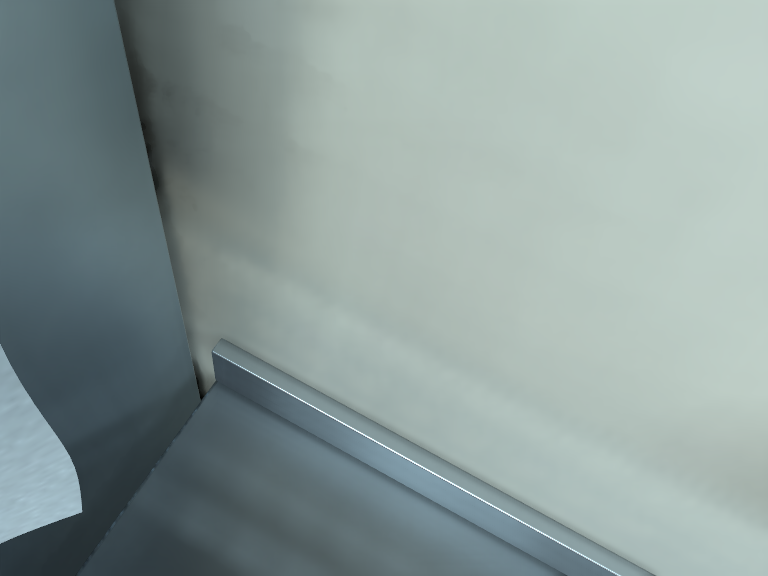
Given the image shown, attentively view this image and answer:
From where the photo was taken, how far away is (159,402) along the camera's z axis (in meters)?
0.495

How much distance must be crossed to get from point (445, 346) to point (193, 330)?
0.250 m

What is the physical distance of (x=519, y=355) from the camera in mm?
309

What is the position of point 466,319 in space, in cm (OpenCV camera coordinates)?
(4.2, 1.6, 30.6)

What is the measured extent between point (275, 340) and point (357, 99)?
9.59 inches

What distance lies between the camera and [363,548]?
47.2 centimetres

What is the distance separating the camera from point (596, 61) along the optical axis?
17.6 centimetres

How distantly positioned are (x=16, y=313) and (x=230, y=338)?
210mm

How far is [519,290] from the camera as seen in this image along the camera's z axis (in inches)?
10.63

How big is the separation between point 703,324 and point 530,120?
109 mm

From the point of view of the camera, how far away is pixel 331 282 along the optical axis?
1.110 ft

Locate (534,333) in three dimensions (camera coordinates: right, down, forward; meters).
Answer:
(0.073, 0.022, 0.289)

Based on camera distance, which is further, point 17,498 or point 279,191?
point 279,191

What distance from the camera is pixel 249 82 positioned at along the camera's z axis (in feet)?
0.813

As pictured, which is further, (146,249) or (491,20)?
(146,249)

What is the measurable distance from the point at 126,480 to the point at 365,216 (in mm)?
372

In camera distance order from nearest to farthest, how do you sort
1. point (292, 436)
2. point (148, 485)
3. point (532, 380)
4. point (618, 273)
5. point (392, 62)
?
point (392, 62) < point (618, 273) < point (532, 380) < point (148, 485) < point (292, 436)

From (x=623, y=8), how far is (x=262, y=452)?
16.86 inches

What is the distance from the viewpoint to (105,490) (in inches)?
18.83

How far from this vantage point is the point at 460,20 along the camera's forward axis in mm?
186

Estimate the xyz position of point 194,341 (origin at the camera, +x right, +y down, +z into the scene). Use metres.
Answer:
(-0.162, 0.046, 0.514)

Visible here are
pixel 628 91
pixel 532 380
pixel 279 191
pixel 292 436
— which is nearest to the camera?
pixel 628 91
